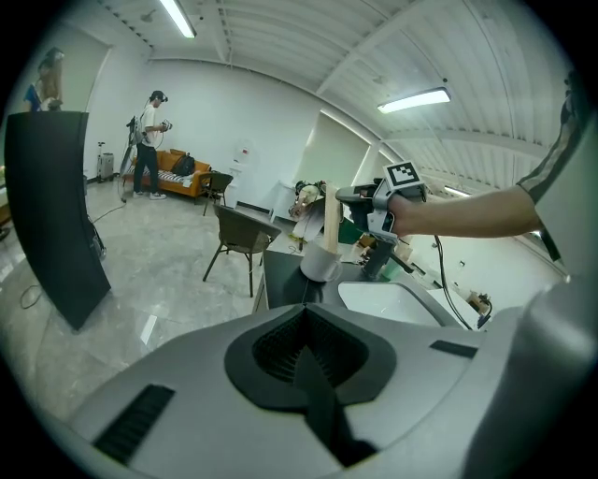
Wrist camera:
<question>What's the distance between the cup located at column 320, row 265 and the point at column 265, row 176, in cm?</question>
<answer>I get 284 centimeters.</answer>
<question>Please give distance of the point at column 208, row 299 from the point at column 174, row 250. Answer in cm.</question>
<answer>Looks like 68 centimeters.</answer>
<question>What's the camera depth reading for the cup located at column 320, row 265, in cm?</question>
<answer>The camera is 32 centimeters from the cup located at column 320, row 265.</answer>
